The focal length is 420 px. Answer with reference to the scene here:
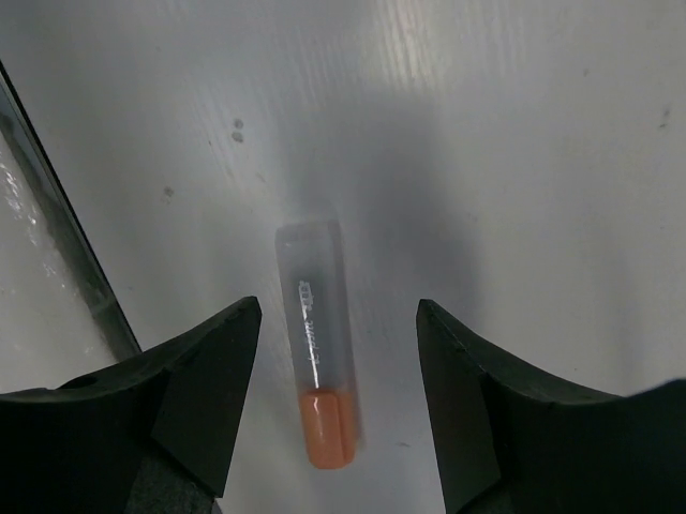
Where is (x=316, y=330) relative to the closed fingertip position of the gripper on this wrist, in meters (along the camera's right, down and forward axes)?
(-0.010, 0.015, 0.039)

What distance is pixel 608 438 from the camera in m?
0.042

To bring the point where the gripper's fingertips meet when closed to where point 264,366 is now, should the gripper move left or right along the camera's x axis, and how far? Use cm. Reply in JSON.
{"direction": "left", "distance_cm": 3.6}

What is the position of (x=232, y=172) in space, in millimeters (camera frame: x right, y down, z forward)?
(-49, -33, 171)

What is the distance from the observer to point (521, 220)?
167 mm

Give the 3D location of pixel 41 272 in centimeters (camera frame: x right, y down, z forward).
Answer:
(-13.4, 0.8, 18.0)

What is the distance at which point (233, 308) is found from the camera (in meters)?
0.128

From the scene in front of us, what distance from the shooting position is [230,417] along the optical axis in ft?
0.382

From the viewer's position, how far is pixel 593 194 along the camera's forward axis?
6.36 inches

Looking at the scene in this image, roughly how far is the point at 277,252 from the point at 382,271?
4.5 centimetres

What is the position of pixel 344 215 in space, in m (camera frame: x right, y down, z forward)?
(-0.003, -0.016, 0.172)

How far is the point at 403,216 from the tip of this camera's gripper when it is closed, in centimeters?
4.8

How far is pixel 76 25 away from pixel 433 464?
0.245m

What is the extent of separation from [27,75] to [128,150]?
4.7 cm

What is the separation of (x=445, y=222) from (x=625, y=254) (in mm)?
74

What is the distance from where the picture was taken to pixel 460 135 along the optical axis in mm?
159

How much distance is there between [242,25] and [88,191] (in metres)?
0.094

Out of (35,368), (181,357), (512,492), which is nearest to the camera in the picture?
(512,492)

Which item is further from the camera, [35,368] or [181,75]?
[35,368]

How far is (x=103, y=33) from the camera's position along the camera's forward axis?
15.8 centimetres

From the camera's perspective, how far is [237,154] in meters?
0.168

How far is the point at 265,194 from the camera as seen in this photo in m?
0.172

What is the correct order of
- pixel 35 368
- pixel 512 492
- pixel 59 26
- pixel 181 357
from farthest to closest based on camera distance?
pixel 35 368 > pixel 59 26 > pixel 181 357 > pixel 512 492

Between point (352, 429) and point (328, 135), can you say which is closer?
point (328, 135)

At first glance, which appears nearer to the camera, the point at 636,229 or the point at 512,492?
the point at 512,492

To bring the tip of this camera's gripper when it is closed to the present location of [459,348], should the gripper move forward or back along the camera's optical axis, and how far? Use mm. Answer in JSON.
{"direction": "back", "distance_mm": 54}

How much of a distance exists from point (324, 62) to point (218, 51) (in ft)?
0.133
